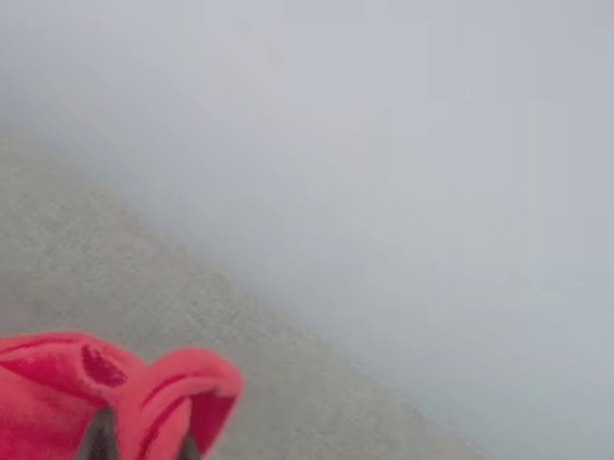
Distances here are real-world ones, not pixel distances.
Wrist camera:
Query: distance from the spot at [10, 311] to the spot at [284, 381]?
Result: 13.6 cm
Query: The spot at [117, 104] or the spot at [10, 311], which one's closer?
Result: the spot at [10, 311]
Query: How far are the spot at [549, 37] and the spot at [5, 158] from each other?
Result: 26.0 cm
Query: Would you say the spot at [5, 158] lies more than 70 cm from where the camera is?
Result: nope
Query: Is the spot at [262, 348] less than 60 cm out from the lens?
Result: yep
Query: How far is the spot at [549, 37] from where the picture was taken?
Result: 32.9 cm
